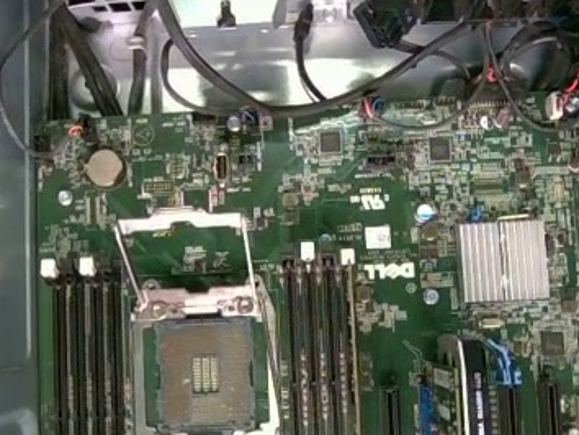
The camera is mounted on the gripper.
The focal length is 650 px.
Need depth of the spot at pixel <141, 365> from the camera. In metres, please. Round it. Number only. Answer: 0.34
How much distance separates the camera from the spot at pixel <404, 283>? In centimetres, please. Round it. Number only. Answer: 34
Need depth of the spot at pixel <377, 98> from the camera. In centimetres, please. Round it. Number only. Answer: 34
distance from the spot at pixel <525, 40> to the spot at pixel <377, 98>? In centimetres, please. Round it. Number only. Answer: 8
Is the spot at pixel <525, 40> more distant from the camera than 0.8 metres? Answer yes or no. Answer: No.
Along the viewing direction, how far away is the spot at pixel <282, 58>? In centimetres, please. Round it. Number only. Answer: 38
